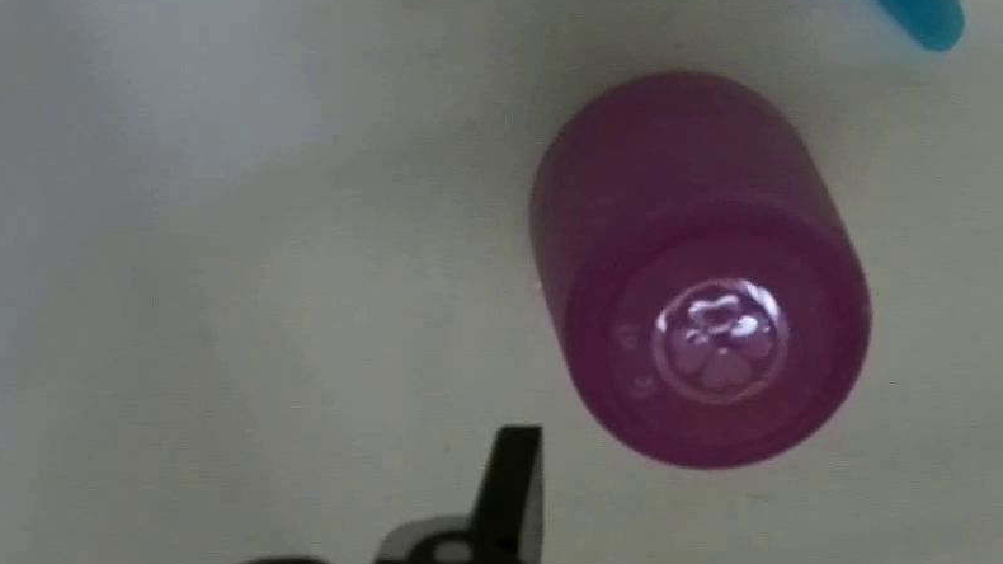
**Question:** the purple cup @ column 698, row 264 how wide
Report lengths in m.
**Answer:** roughly 0.052 m

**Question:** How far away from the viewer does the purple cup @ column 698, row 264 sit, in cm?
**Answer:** Close to 15.4 cm.

